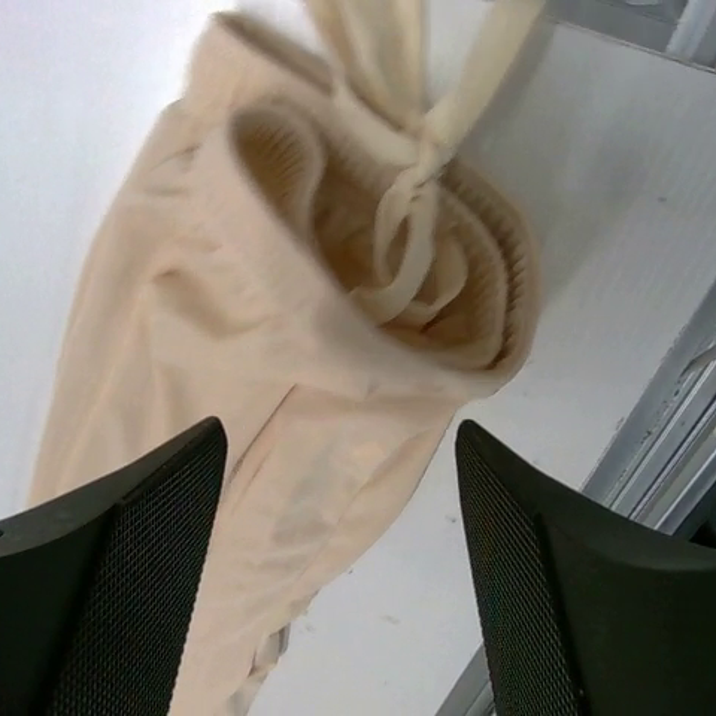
How far to the side of the end effector does the pale drawstring lie?
Right 0.005 metres
the depth at the pale drawstring?
Approx. 0.195 metres
